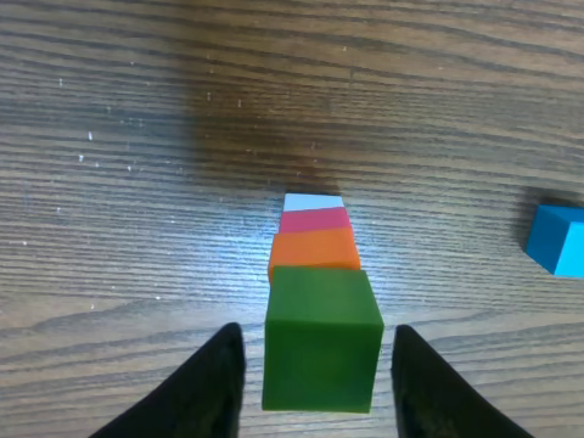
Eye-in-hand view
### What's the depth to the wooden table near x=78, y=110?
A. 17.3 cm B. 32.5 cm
A.

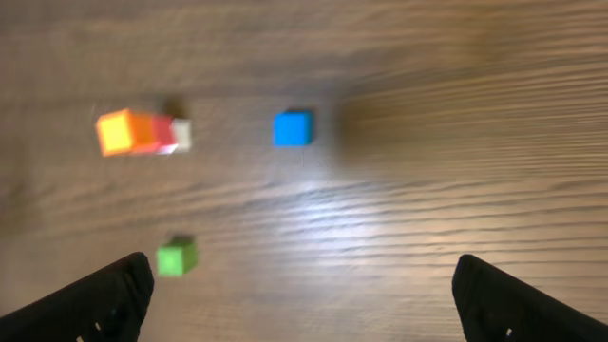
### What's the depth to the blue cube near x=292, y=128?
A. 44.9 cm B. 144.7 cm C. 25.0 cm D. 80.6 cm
C.

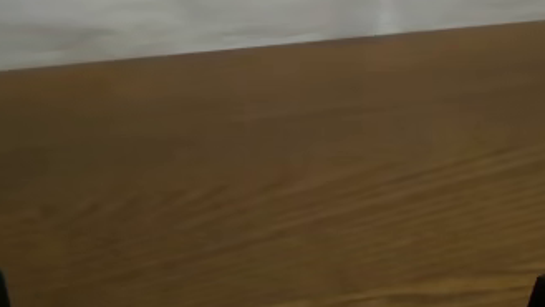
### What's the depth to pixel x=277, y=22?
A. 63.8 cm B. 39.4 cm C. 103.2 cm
A.

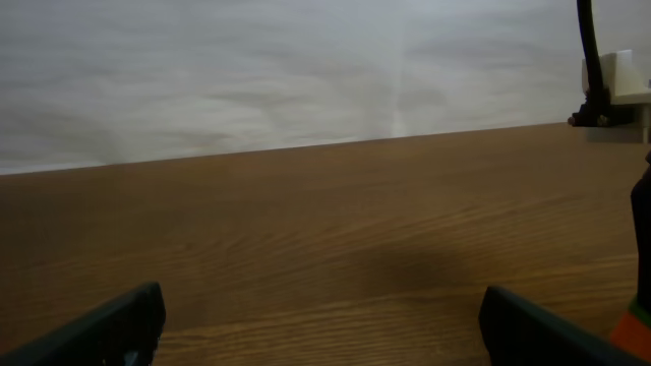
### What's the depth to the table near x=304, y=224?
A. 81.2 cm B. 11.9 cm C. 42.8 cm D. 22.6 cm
C.

